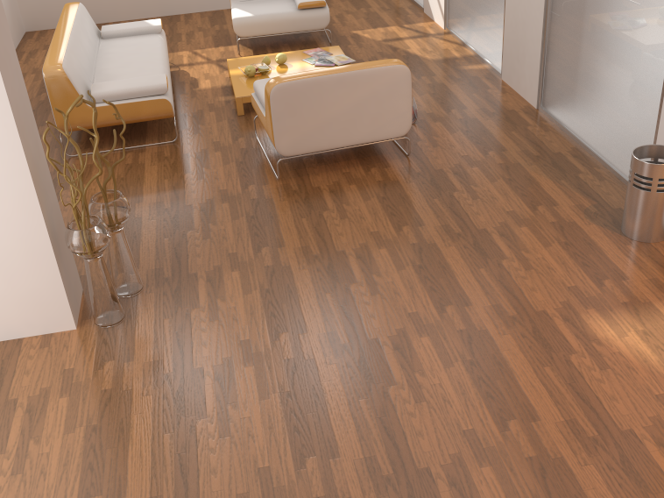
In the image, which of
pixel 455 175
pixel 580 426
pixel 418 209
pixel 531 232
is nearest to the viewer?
pixel 580 426

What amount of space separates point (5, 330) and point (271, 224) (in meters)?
1.56

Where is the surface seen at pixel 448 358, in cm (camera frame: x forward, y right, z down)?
(339, 51, 48)

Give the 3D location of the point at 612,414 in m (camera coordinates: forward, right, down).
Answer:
(3.04, 1.10, 0.64)

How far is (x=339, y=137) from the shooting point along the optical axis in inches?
194

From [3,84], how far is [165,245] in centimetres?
147

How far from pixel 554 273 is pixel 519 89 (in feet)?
8.29

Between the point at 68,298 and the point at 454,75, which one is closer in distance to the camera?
the point at 68,298

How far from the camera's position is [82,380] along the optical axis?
3424mm

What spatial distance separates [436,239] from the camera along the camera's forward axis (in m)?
4.25

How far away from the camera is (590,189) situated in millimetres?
4621

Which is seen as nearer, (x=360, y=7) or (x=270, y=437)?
(x=270, y=437)

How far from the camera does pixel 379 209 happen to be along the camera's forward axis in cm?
458

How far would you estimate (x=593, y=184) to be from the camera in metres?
4.67

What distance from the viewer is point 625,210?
4119 mm

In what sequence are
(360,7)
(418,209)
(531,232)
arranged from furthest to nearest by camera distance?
1. (360,7)
2. (418,209)
3. (531,232)

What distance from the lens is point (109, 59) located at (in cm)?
629

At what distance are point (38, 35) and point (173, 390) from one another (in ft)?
21.2

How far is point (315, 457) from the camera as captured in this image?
2.94m

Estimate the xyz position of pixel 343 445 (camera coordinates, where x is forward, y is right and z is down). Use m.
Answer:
(2.99, 0.05, 0.76)

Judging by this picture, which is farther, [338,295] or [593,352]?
[338,295]

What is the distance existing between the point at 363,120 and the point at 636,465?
2792 mm

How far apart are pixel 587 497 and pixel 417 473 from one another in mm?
594
